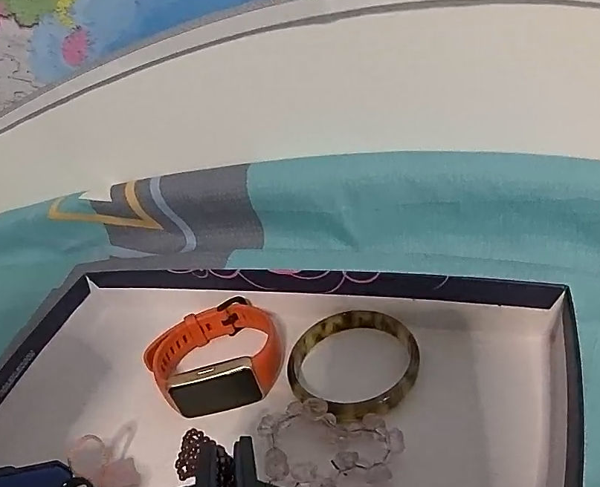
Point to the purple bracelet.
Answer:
(192,448)

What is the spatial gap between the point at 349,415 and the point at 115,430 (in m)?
0.122

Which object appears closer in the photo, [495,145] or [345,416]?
[345,416]

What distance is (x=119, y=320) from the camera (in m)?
0.285

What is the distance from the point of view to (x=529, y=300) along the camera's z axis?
0.188 meters

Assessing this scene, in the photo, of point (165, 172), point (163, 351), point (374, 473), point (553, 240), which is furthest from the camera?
point (165, 172)

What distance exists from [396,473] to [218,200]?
0.785 ft

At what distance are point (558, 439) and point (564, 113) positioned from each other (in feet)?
0.602

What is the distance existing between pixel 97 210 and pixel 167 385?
257mm

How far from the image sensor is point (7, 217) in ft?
1.521

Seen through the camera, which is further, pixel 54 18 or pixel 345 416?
pixel 54 18

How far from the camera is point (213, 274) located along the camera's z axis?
0.253 m

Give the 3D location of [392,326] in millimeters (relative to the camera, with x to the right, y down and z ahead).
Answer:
(45, 39, 216)

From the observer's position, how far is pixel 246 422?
194 millimetres

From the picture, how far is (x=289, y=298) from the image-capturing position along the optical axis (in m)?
0.239

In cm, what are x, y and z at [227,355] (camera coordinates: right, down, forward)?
(-3.8, 5.9, 23.4)

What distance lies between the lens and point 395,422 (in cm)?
17.7

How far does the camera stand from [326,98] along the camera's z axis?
288mm
